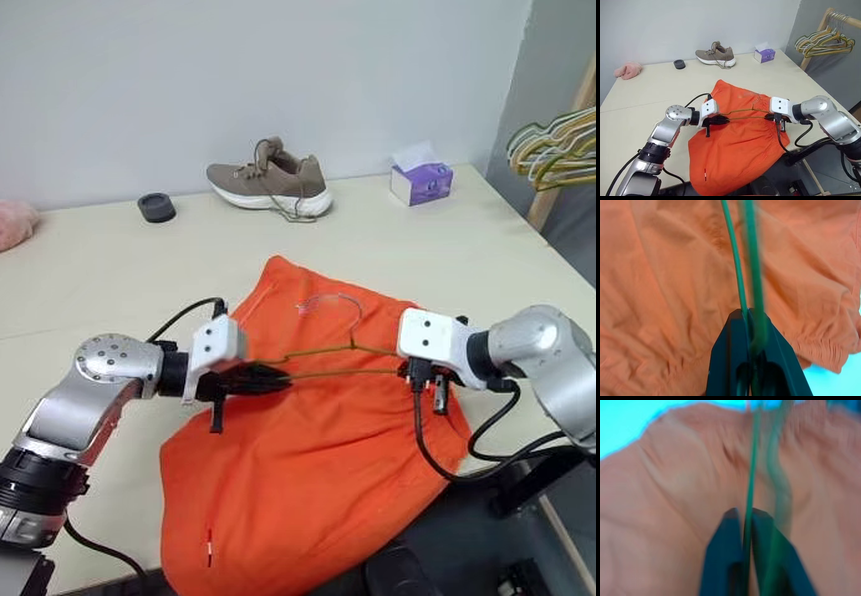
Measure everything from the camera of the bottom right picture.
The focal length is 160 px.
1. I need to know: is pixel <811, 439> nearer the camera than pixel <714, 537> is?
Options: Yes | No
No
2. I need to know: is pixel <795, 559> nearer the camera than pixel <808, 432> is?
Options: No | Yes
Yes
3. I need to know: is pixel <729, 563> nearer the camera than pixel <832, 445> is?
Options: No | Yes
Yes
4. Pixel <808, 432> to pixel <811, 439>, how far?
0.011 meters.
